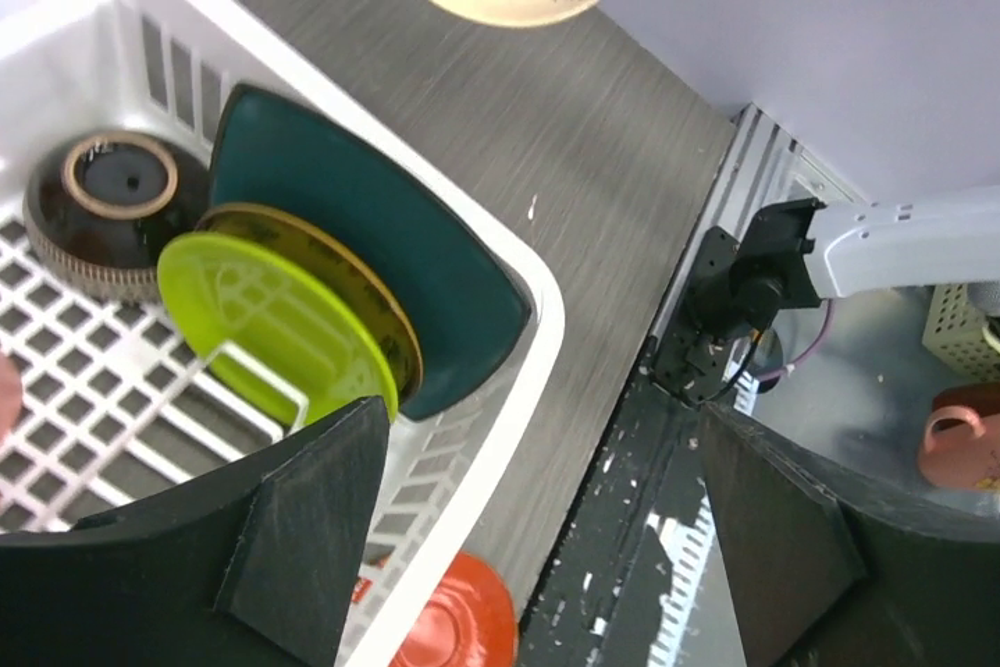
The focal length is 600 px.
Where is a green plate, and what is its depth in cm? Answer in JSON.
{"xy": [241, 298], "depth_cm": 32.3}
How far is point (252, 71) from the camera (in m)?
0.327
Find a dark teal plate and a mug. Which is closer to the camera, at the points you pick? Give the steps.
Dark teal plate: at (294, 166), depth ≈ 29.3 cm
Mug: at (995, 453), depth ≈ 59.5 cm
Compare the depths: 29.3 < 59.5
Answer: dark teal plate
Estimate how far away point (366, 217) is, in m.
0.300
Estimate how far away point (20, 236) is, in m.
0.359
